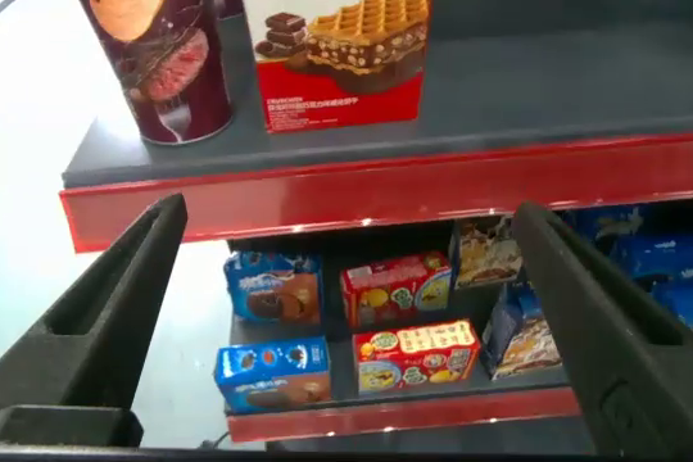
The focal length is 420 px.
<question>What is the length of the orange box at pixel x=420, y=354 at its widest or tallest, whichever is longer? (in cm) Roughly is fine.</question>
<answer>15cm.</answer>
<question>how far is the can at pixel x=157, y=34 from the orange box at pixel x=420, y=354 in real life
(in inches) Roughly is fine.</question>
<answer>17in.</answer>
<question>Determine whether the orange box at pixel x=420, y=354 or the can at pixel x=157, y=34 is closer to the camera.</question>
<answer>The can.</answer>
